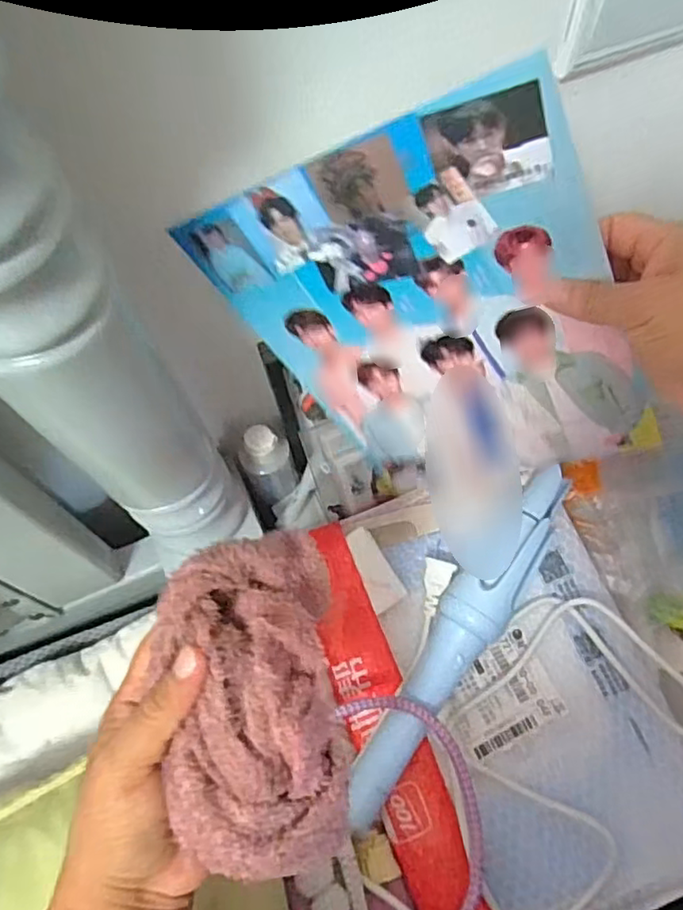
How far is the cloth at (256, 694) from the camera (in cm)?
29.4
